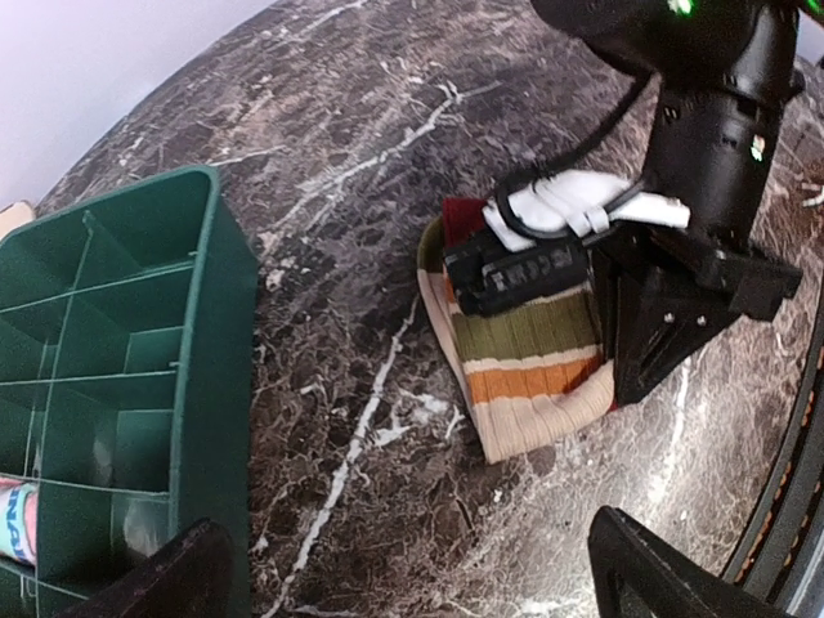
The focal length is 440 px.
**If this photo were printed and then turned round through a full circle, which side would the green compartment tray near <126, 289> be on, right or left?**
left

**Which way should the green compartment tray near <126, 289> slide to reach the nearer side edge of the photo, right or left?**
left

